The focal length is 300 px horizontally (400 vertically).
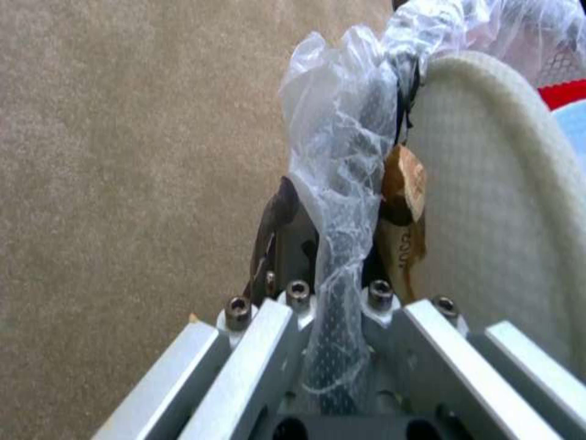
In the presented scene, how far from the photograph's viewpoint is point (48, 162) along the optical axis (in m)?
0.380

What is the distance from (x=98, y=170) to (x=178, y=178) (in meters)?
0.104

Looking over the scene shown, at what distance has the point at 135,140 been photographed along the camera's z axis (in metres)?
0.443

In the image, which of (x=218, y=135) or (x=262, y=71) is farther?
(x=262, y=71)

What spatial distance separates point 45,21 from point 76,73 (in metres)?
0.083

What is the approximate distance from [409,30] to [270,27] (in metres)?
0.607

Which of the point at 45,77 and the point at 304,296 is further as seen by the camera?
the point at 45,77

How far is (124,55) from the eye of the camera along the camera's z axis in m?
0.488

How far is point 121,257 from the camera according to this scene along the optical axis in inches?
14.90

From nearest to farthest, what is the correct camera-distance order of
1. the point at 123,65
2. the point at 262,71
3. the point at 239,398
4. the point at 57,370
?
the point at 239,398 < the point at 57,370 < the point at 123,65 < the point at 262,71

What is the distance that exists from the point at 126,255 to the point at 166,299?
0.067 meters

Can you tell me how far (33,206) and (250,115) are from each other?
337mm

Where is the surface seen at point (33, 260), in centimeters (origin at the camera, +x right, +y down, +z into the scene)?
(-29.8, 3.3, 33.8)

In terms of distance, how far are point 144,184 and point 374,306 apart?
1.335ft

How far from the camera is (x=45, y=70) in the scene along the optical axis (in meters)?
0.421

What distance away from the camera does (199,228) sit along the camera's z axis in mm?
434

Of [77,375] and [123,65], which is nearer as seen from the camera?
[77,375]

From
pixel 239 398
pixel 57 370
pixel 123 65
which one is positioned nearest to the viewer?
pixel 239 398

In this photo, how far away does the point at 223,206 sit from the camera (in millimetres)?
460

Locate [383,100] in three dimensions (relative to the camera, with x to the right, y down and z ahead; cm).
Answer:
(3.8, -3.8, 12.4)

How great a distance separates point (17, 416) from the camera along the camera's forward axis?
289mm

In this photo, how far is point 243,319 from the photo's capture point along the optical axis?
94 millimetres

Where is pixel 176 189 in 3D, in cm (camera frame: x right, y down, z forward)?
(-17.3, -3.6, 44.1)
